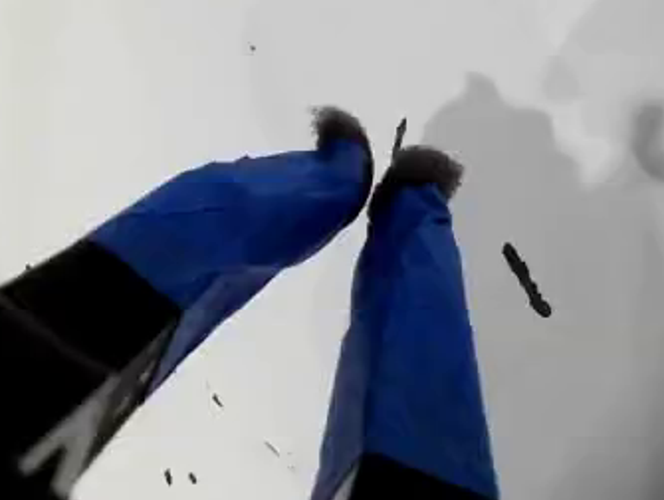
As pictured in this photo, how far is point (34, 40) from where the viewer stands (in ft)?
0.898

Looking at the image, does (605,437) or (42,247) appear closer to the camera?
(605,437)

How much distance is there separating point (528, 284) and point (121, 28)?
127 mm

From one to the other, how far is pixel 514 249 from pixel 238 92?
0.075 meters

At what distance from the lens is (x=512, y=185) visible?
17.4 centimetres

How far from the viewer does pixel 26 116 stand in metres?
0.278

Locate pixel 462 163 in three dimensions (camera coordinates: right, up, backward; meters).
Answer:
(0.024, 0.016, -0.179)

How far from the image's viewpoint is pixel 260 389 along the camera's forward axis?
8.43 inches

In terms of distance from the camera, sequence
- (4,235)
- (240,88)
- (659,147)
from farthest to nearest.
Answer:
(4,235), (240,88), (659,147)

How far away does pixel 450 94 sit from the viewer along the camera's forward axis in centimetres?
18.0

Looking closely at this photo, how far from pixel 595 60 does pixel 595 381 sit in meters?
0.055

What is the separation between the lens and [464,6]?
17.7cm

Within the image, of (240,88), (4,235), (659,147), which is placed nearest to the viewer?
(659,147)

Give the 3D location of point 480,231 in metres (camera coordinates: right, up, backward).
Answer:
(0.027, 0.003, -0.178)

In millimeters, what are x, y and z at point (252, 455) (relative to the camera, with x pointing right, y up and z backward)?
(-17, -45, -216)

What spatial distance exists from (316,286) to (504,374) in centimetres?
4.5

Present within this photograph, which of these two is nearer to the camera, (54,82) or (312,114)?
(312,114)

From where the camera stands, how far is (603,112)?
16.3 cm

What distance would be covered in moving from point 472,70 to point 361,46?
2.5 centimetres

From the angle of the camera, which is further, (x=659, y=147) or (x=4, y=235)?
(x=4, y=235)

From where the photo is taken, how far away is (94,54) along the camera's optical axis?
0.254m

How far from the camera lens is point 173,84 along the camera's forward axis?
0.231 metres
